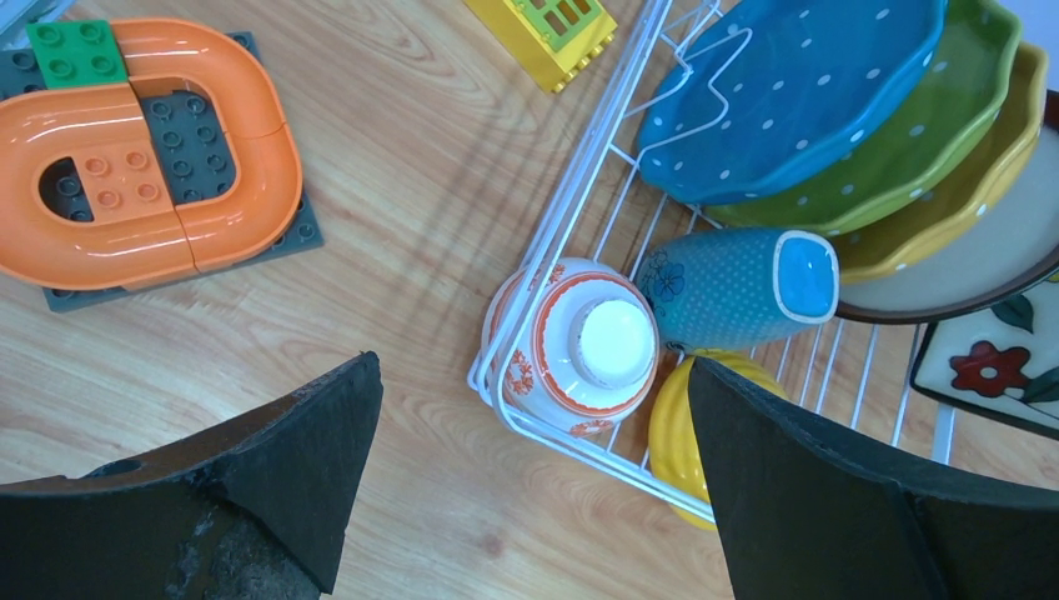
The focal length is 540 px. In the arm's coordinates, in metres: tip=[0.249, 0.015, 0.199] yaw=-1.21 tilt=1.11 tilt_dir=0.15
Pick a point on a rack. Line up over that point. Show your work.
Rack: pixel (605, 196)
Spot straight below the gripper: (406, 385)
Gap right in the picture ≈ 0.137 m
Gap up in the picture ≈ 0.141 m
Picture right, in the arm's axes = (cos(yaw), sin(yaw)) = (cos(-1.21), sin(-1.21)) = (0.353, -0.936)
Picture up, in the arm's axes = (-sin(yaw), cos(yaw)) = (0.936, 0.353)
Move = gap right × picture right + gap up × picture up = 0.137 × (0.353, -0.936) + 0.141 × (0.936, 0.353) = (0.180, -0.078) m
New position = tip + move = (0.249, 0.015) + (0.180, -0.078) = (0.429, -0.063) m
Distance to move = √(0.180² + (-0.078)²) = 0.196 m
Lined up already (within 0.02 m)? 0.196 ≥ 0.02, so no
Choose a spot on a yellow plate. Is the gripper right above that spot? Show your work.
Yellow plate: pixel (902, 238)
Spot straight below the gripper: (406, 385)
Gap right in the picture ≈ 0.247 m
Gap up in the picture ≈ 0.085 m
Picture right, in the arm's axes = (cos(yaw), sin(yaw)) = (cos(-1.21), sin(-1.21)) = (0.353, -0.936)
Picture up, in the arm's axes = (-sin(yaw), cos(yaw)) = (0.936, 0.353)
Move = gap right × picture right + gap up × picture up = 0.247 × (0.353, -0.936) + 0.085 × (0.936, 0.353) = (0.167, -0.201) m
New position = tip + move = (0.249, 0.015) + (0.167, -0.201) = (0.416, -0.186) m
Distance to move = √(0.167² + (-0.201)²) = 0.261 m
Lined up (within 0.02 m)? 0.261 ≥ 0.02, so no
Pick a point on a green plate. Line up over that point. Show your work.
Green plate: pixel (939, 124)
Spot straight below the gripper: (406, 385)
Gap right in the picture ≈ 0.244 m
Gap up in the picture ≈ 0.141 m
Picture right, in the arm's axes = (cos(yaw), sin(yaw)) = (cos(-1.21), sin(-1.21)) = (0.353, -0.936)
Picture up, in the arm's axes = (-sin(yaw), cos(yaw)) = (0.936, 0.353)
Move = gap right × picture right + gap up × picture up = 0.244 × (0.353, -0.936) + 0.141 × (0.936, 0.353) = (0.218, -0.179) m
New position = tip + move = (0.249, 0.015) + (0.218, -0.179) = (0.467, -0.164) m
Distance to move = √(0.218² + (-0.179)²) = 0.282 m
Lined up already (within 0.02 m)? 0.282 ≥ 0.02, so no
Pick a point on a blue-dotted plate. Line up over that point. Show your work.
Blue-dotted plate: pixel (826, 71)
Spot straight below the gripper: (406, 385)
Gap right in the picture ≈ 0.197 m
Gap up in the picture ≈ 0.177 m
Picture right, in the arm's axes = (cos(yaw), sin(yaw)) = (cos(-1.21), sin(-1.21)) = (0.353, -0.936)
Picture up, in the arm's axes = (-sin(yaw), cos(yaw)) = (0.936, 0.353)
Move = gap right × picture right + gap up × picture up = 0.197 × (0.353, -0.936) + 0.177 × (0.936, 0.353) = (0.235, -0.122) m
New position = tip + move = (0.249, 0.015) + (0.235, -0.122) = (0.484, -0.107) m
Distance to move = √(0.235² + (-0.122)²) = 0.265 m
Lined up already (within 0.02 m)? 0.265 ≥ 0.02, so no
